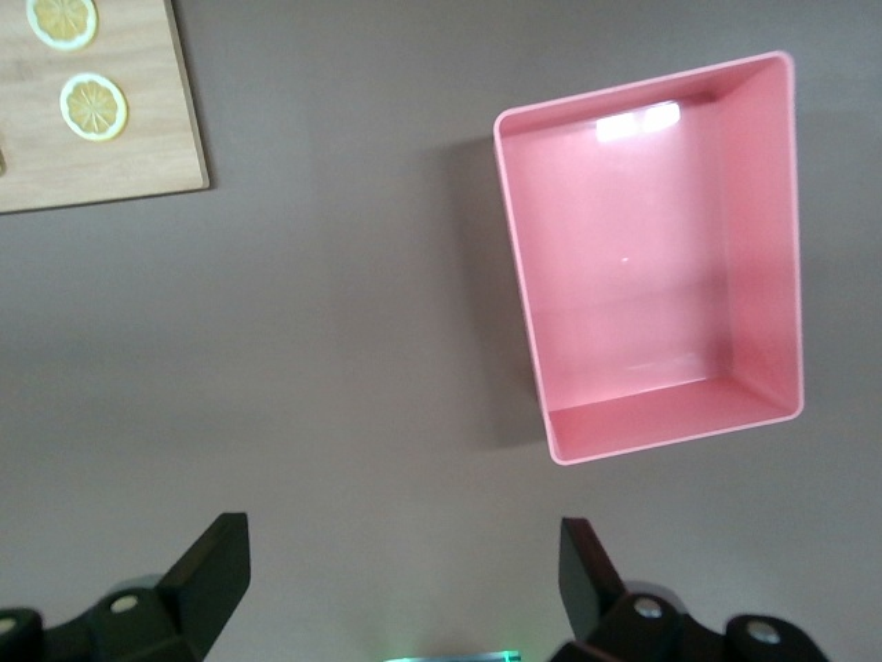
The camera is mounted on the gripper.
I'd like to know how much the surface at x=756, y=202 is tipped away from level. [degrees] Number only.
88

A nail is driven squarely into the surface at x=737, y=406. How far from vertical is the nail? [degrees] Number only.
87

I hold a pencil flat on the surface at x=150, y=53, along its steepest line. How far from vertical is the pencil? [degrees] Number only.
89

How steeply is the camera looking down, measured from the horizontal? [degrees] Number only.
76

